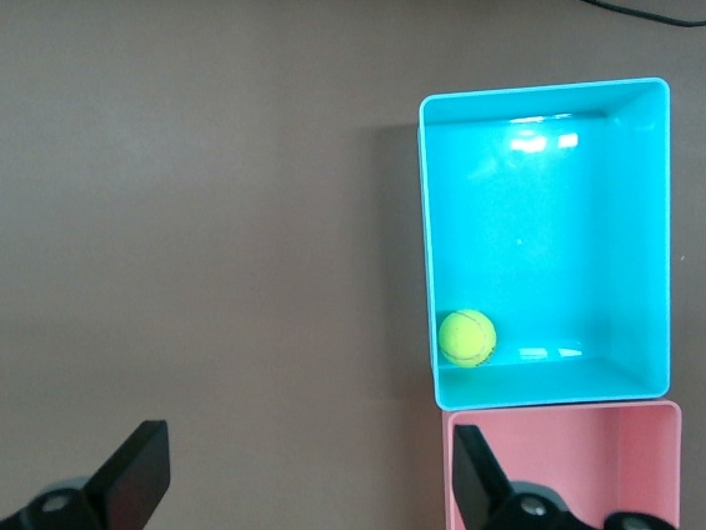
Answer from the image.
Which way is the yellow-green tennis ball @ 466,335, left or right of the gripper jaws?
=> The yellow-green tennis ball @ 466,335? right.
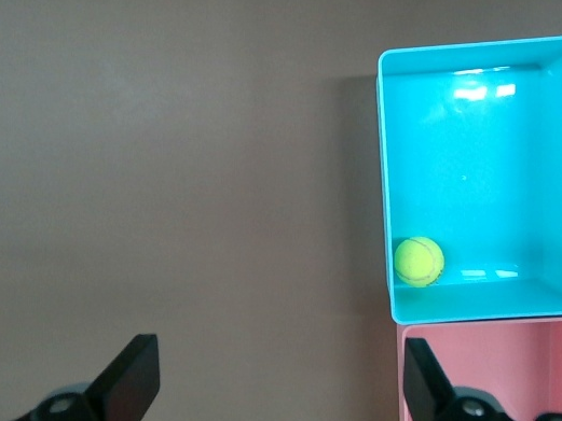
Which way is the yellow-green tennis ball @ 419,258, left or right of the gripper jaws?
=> The yellow-green tennis ball @ 419,258? right.
